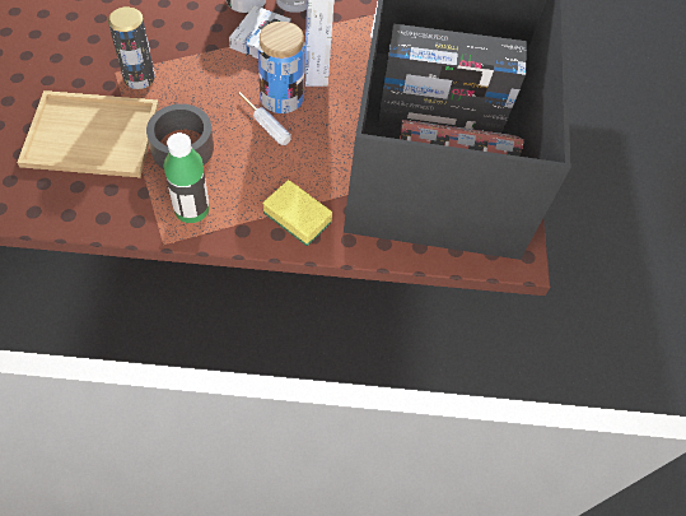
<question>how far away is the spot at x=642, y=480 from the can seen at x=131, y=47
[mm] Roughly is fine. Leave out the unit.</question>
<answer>1344</answer>
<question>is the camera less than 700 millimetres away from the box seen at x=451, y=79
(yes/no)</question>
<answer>No.</answer>
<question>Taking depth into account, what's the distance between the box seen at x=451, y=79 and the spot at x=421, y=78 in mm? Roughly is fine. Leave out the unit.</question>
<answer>42</answer>
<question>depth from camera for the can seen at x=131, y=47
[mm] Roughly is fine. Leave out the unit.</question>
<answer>1112</answer>
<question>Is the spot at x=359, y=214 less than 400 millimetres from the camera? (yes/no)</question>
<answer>No.</answer>
